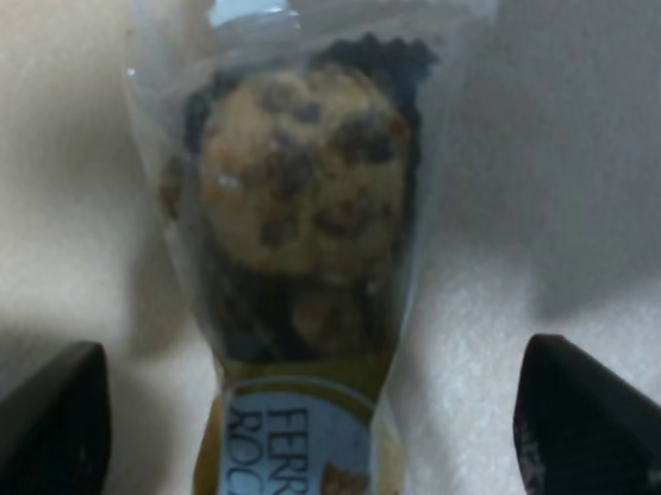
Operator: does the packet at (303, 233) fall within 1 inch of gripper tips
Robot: no
